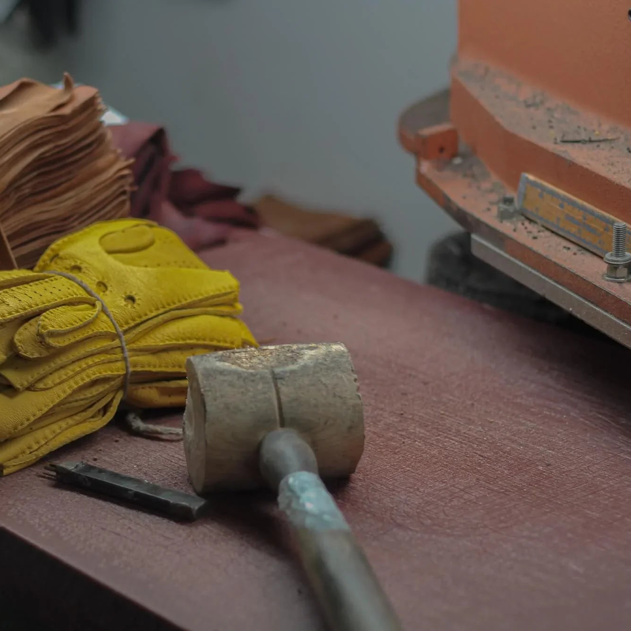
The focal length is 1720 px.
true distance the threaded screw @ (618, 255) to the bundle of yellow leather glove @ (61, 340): 14.0 inches
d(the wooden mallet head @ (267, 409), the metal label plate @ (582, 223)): 11.2 inches
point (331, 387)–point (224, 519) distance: 3.9 inches
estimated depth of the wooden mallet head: 39.3 inches
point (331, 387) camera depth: 39.7 inches
